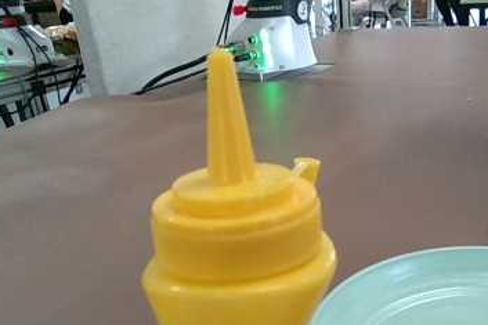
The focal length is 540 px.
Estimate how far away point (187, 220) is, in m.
0.115
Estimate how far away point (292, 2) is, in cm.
107.0
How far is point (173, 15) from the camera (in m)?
1.287
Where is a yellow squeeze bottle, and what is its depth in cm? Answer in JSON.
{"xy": [239, 273], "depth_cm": 11.4}
